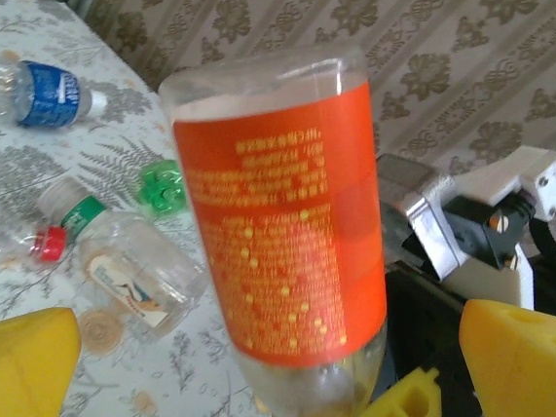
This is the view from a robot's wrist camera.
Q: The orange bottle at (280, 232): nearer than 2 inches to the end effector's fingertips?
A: yep
